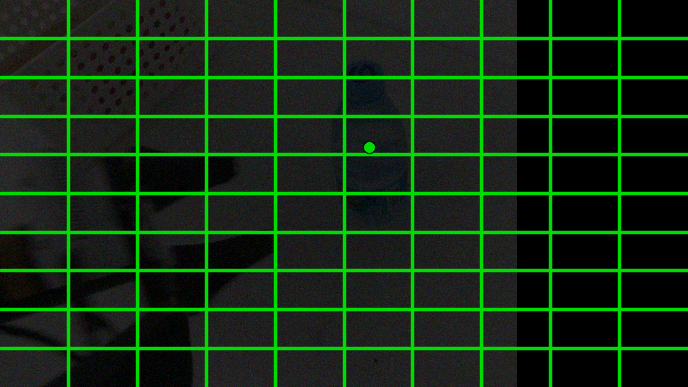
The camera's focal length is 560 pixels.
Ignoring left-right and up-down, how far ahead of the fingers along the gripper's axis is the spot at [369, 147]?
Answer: 33.2 cm
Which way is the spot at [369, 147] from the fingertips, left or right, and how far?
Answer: right: 2.5 cm
